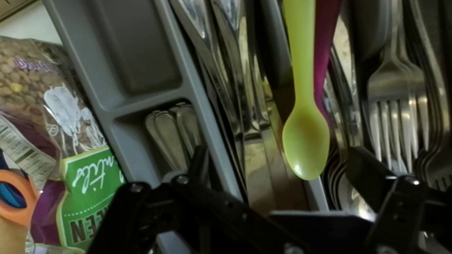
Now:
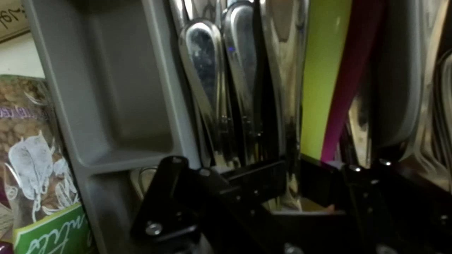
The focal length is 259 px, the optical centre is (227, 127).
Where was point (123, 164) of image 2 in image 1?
[140, 103]
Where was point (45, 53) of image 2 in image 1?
[54, 11]
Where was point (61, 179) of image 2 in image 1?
[89, 124]
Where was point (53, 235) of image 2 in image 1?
[93, 167]
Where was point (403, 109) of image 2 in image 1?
[376, 15]
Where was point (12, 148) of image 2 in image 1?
[46, 94]
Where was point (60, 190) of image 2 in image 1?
[90, 132]
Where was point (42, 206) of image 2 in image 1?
[79, 143]
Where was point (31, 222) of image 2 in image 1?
[74, 154]
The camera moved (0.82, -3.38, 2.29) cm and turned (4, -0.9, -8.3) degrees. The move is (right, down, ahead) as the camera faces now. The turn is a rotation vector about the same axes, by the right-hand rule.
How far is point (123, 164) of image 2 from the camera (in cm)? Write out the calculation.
Match in image 1: (140, 103)
Lens distortion: small
Without the rotation = (140, 103) rotated by (-4, 0.9, 8.3) degrees = (148, 109)
Parallax in y = 109 - 164 = -55 px
Pixels from centre = 109 - 127 = -18 px
Depth = (focal length * move down - pixels from centre * move ahead) / parallax = (259 * (-3.38) - (-18) * 2.29) / (-55) = (-875.42 - (-41.22)) / (-55) = -834.2 / (-55) = 15.2 cm
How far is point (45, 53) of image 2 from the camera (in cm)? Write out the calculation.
Match in image 1: (54, 11)
Lens distortion: small
Without the rotation = (54, 11) rotated by (-4, 0.9, 8.3) degrees = (81, 11)
Parallax in y = 11 - 53 = -42 px
Pixels from centre = 11 - 127 = -116 px
Depth = (focal length * move down - pixels from centre * move ahead) / parallax = (259 * (-3.38) - (-116) * 2.29) / (-42) = (-875.42 - (-265.64)) / (-42) = -609.78 / (-42) = 14.5 cm
